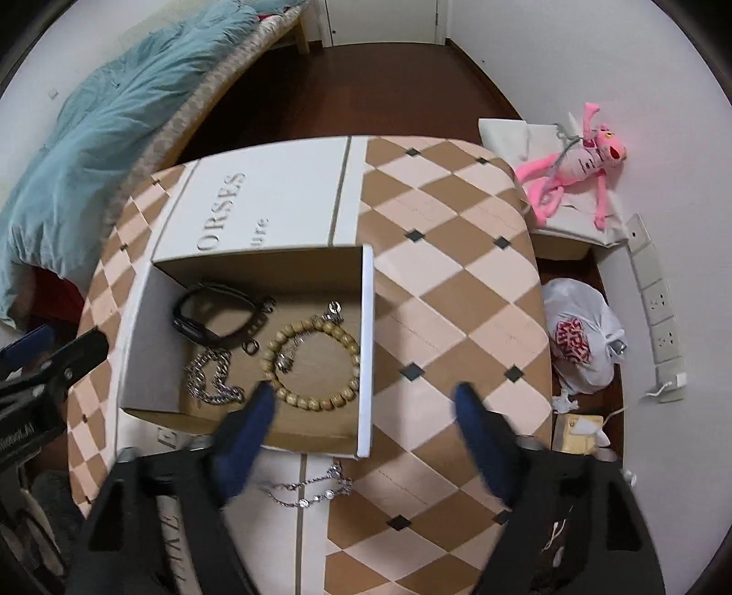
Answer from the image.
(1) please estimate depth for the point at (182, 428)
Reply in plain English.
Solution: I'd estimate 14.1 cm.
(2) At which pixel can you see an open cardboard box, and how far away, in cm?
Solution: (366, 348), 14.4 cm
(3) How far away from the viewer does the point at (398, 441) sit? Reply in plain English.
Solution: Looks like 19.1 cm.
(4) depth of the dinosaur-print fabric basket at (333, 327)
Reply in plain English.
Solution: I can't tell, because I don't see any dinosaur-print fabric basket.
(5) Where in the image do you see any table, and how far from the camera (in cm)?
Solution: (457, 283), 22.9 cm
